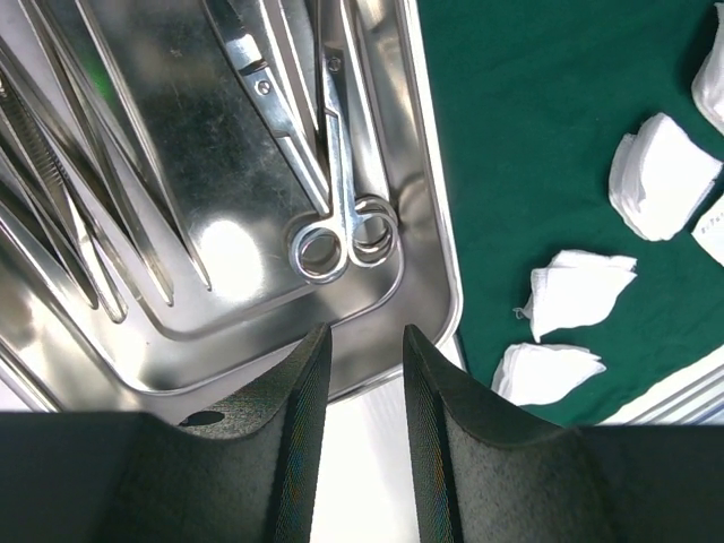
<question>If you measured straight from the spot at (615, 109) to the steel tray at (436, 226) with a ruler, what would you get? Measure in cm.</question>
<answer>13.1 cm</answer>
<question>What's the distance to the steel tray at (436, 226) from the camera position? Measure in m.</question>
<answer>0.173 m</answer>
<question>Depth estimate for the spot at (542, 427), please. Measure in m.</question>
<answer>0.070 m</answer>
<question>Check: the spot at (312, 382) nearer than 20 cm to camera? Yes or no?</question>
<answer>Yes</answer>
